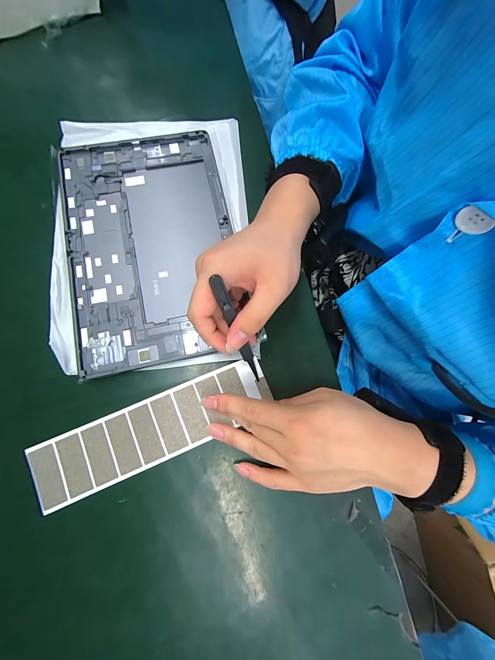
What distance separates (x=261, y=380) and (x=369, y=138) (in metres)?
0.236

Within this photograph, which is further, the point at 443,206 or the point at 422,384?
the point at 422,384

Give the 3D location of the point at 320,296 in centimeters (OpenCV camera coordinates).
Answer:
(10.3, -4.7, 36.4)

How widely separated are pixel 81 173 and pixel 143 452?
0.981 ft

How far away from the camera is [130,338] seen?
245 mm

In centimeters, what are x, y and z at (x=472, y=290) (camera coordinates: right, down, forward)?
(15.2, -2.6, 17.3)

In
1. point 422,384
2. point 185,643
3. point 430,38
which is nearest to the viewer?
point 430,38

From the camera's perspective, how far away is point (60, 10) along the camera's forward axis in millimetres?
322

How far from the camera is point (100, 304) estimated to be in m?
0.251

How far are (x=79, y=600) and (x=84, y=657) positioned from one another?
3.8 cm

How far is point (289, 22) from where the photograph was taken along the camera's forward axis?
1.732 feet

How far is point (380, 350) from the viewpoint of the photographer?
28.7 cm

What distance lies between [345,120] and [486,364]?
9.20 inches

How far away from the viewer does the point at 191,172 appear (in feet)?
0.956

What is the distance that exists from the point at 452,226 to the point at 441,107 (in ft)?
0.250

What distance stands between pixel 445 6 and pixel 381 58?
0.093 metres

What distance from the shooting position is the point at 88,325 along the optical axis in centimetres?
24.5

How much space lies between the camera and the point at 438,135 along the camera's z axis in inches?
6.63

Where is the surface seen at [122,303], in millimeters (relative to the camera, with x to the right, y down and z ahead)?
(-123, -26, 252)

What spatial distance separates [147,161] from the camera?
0.952ft

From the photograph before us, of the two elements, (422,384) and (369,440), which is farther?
(422,384)

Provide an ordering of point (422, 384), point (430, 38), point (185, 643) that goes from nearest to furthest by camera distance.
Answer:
point (430, 38) < point (185, 643) < point (422, 384)

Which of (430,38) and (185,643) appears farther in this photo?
(185,643)
